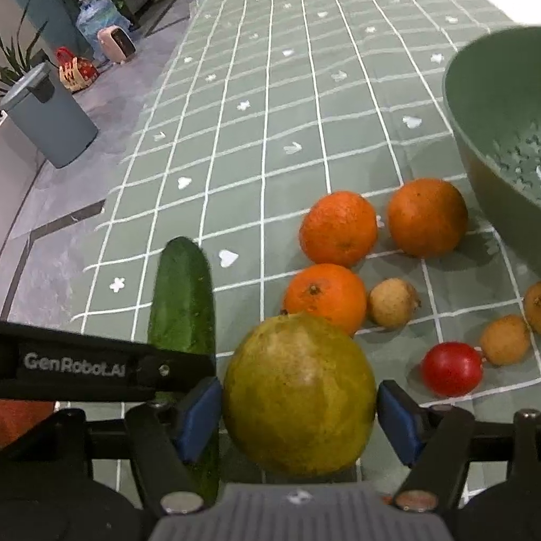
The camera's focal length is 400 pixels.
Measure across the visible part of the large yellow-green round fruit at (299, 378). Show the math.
Real span ≈ 5.6 cm
Edge pixels: (299, 313), (299, 476)
Apparent span = 476 - 313 = 163 px
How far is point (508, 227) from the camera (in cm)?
15.9
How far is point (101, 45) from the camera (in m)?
1.764
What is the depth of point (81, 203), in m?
1.156
